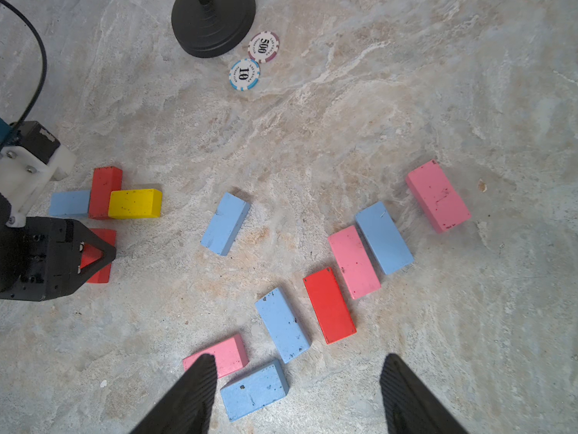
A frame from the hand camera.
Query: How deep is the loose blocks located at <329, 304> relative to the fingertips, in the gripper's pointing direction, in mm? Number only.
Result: 120
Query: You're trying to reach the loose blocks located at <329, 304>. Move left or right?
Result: right
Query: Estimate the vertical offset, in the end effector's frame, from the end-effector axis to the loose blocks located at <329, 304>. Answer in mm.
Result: down: 90
